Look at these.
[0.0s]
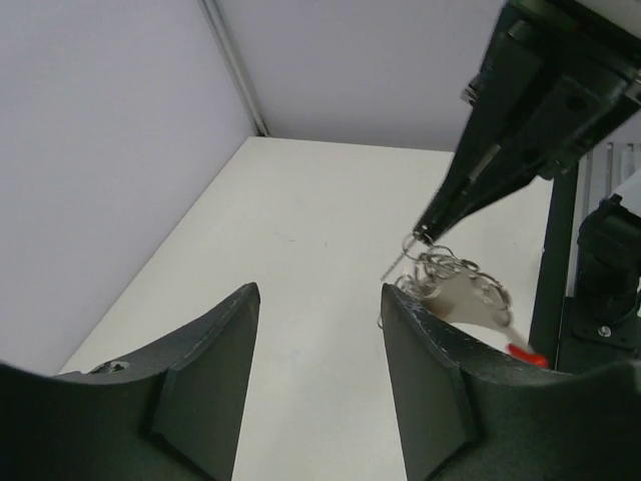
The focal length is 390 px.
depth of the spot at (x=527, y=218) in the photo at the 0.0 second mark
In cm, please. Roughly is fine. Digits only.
64
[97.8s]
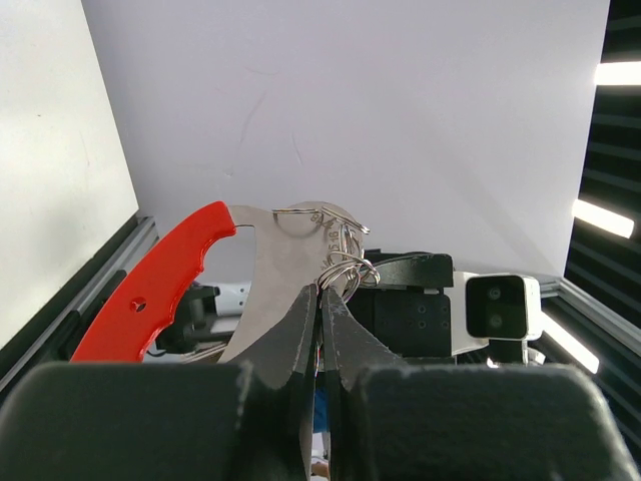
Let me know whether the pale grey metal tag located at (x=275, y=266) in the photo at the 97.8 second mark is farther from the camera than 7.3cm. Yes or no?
Yes
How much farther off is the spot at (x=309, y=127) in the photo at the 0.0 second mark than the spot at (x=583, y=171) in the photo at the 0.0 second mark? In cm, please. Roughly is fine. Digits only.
30
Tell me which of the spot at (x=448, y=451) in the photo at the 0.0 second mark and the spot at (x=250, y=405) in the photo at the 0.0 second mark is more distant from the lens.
spot at (x=250, y=405) in the photo at the 0.0 second mark
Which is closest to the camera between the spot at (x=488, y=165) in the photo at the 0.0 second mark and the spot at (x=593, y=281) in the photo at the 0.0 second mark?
spot at (x=488, y=165) in the photo at the 0.0 second mark
